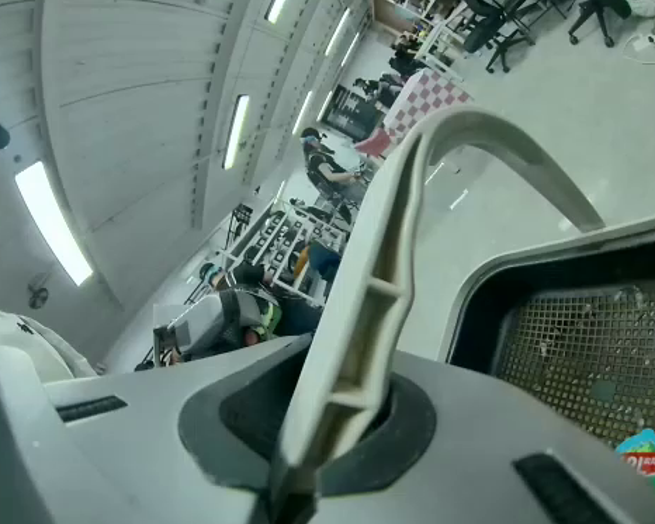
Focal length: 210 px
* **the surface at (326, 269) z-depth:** 2117mm
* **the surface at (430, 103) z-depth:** 1063mm
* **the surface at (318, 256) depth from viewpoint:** 2087mm
